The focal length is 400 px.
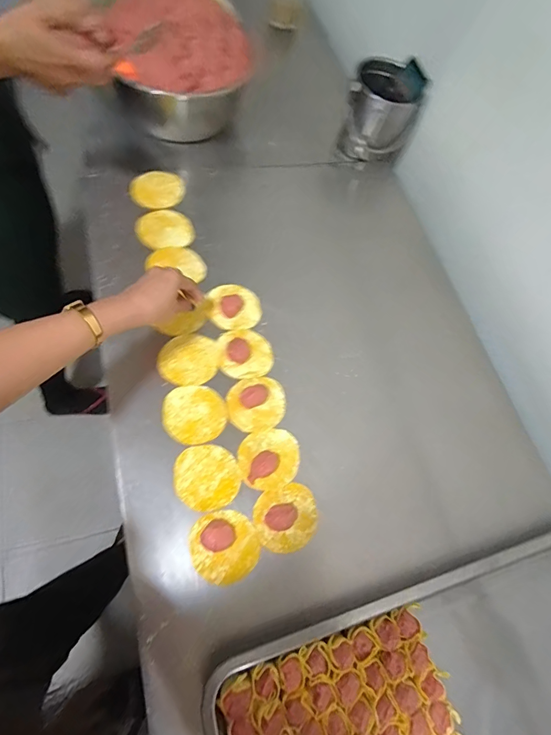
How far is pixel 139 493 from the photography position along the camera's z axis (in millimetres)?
500

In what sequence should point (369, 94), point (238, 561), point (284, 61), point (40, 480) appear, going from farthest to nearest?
point (40, 480), point (284, 61), point (369, 94), point (238, 561)

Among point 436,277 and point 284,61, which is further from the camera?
point 284,61

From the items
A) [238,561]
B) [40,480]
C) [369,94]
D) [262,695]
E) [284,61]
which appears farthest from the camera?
[40,480]

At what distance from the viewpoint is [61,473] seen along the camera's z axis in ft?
4.184

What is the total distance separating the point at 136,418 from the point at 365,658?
0.399 m

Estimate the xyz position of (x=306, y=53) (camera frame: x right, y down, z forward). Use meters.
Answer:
(0.080, -0.805, 1.023)

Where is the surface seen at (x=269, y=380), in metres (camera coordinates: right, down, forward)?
(-0.009, 0.020, 0.593)

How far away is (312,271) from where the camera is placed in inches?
34.16

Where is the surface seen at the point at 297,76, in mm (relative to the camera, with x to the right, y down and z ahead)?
(59, -767, 1054)

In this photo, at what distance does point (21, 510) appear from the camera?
47.96 inches

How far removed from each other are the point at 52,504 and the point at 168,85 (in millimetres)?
1178

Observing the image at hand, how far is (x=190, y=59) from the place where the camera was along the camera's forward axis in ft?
2.201

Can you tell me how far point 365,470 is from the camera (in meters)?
0.855

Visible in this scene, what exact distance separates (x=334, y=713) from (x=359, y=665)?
51 mm

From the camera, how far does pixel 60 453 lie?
128.9 centimetres

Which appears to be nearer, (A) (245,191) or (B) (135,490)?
(B) (135,490)

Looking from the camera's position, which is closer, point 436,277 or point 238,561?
point 238,561

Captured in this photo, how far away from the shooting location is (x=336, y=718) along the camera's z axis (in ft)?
1.358

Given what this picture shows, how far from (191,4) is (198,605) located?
0.912 metres

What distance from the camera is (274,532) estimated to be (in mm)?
505

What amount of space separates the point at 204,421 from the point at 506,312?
655 mm

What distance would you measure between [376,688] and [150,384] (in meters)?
0.452
